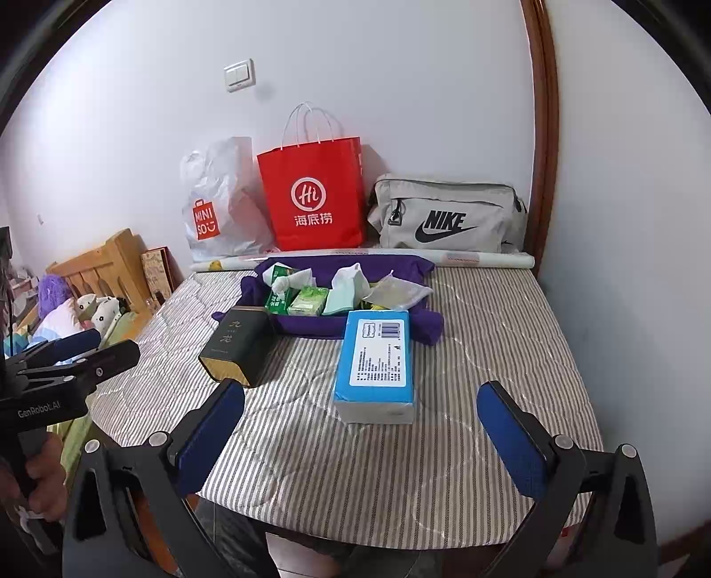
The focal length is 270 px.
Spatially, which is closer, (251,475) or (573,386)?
(251,475)

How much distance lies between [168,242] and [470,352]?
105.9 cm

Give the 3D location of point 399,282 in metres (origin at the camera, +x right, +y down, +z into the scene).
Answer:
(0.066, -0.035, 0.468)

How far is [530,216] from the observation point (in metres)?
0.654

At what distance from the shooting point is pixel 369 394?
28.9cm

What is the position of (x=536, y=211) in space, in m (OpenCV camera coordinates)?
(0.494, -0.256, 0.626)

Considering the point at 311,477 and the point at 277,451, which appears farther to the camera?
the point at 277,451

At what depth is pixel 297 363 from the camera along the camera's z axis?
1.351ft

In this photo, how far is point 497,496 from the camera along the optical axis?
220 millimetres

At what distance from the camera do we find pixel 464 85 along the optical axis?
1.584 ft

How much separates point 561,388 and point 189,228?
89.7 centimetres

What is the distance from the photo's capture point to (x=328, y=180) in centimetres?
57.2

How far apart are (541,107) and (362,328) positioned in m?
0.709

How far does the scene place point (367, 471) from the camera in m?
0.271

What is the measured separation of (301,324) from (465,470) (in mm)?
322

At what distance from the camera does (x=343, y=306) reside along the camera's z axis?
1.477 feet

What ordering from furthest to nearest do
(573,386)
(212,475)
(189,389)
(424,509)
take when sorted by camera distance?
(189,389)
(573,386)
(212,475)
(424,509)

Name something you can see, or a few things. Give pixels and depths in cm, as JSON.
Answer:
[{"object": "blue tissue pack", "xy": [377, 365], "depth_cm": 32.0}, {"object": "pale green tissue pack", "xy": [342, 298], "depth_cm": 46.0}, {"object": "green wipes pack", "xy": [277, 298], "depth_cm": 50.1}, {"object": "purple cloth tray", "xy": [311, 324], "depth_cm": 43.2}, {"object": "dark tea tin", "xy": [238, 349], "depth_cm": 35.5}, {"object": "small green tissue pack", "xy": [308, 300], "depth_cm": 48.5}]
